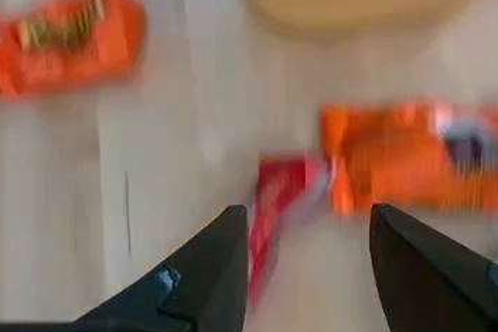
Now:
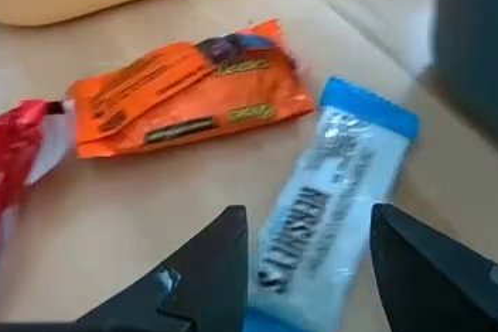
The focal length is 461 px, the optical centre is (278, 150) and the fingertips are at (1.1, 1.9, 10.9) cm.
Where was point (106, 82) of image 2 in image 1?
[352, 130]
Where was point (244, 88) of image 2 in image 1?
[464, 179]
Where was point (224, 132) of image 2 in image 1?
[439, 211]
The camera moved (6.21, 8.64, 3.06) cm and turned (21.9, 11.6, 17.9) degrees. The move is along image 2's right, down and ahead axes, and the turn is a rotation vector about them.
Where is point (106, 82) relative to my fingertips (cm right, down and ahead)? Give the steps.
Same point in image 1: (352, 130)
Lens distortion: small
With the camera's turn undone = (352, 130) rotated by (-21.9, -11.6, -17.9) degrees = (278, 301)
Parallax in y = 301 − 82 = 219 px
Pixels from centre = 301 − 150 = 151 px
Depth = (focal length × move down − pixels from centre × move ahead) ÷ parallax = (461 × 8.64 − 151 × 3.06) ÷ 219 = (3983.04 − 462.06) ÷ 219 = 3520.98 ÷ 219 = 16.1 cm
Right of the camera = (x − centre x) × depth ÷ focal length = (106 − 278) × 16.1 ÷ 461 = -6.0 cm
Down from the camera = (y − centre y) × depth ÷ focal length = (82 − 150) × 16.1 ÷ 461 = -2.4 cm
Offset = (right, down, depth) − fingertips = (-6.0, -2.4, 16.1) − (1.1, 1.9, 10.9) = (-7.1, -4.3, 5.2) cm
Between the fingers? no
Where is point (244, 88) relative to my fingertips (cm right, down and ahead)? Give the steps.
Same point in image 1: (464, 179)
Lens distortion: small
With the camera's turn undone = (464, 179) rotated by (-21.9, -11.6, -17.9) degrees = (400, 311)
Parallax in y = 311 − 88 = 223 px
Pixels from centre = 311 − 150 = 161 px
Depth = (focal length × move down − pixels from centre × move ahead) ÷ parallax = (461 × 8.64 − 161 × 3.06) ÷ 223 = (3983.04 − 492.66) ÷ 223 = 3490.38 ÷ 223 = 15.7 cm
Right of the camera = (x − centre x) × depth ÷ focal length = (244 − 278) × 15.7 ÷ 461 = -1.2 cm
Down from the camera = (y − centre y) × depth ÷ focal length = (88 − 150) × 15.7 ÷ 461 = -2.1 cm
Offset = (right, down, depth) − fingertips = (-1.2, -2.1, 15.7) − (1.1, 1.9, 10.9) = (-2.3, -4.0, 4.8) cm
Between the fingers? no
